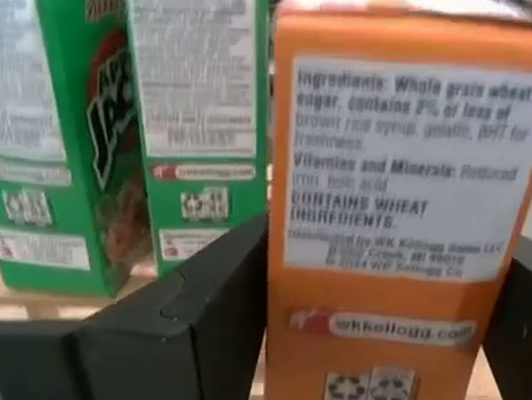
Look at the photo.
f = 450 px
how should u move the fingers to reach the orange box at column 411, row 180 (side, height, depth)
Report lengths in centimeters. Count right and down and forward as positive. (0.2, -2.8, -3.3)
